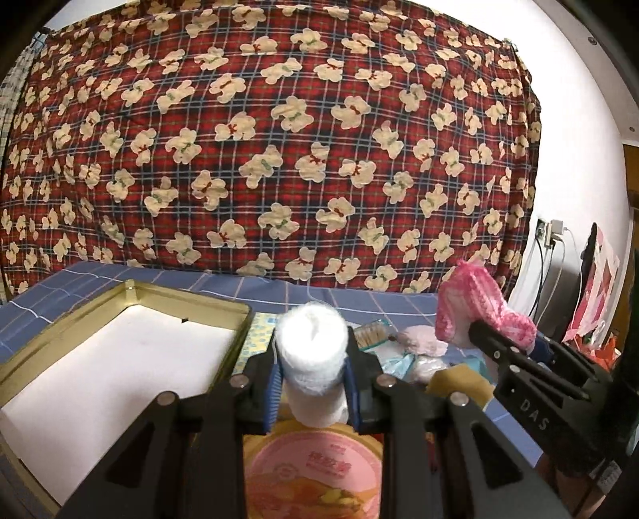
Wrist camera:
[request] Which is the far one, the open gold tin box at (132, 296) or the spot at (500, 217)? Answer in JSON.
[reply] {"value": "spot at (500, 217)"}
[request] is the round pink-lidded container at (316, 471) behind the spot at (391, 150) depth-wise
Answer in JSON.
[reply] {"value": false}
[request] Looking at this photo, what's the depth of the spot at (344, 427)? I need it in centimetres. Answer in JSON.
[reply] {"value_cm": 13.3}
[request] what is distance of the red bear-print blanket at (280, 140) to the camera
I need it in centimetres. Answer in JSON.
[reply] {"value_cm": 38.8}
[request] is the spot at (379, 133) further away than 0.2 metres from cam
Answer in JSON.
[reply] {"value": true}
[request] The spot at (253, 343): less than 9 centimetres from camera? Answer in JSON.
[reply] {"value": false}
